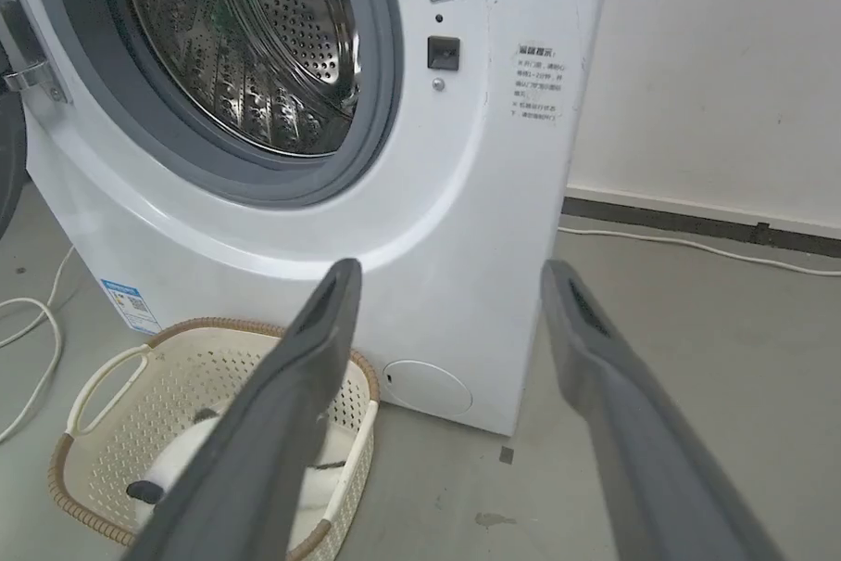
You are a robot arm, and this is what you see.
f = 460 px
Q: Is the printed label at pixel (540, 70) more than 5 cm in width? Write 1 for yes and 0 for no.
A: 0
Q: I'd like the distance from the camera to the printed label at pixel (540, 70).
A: 0.315 m
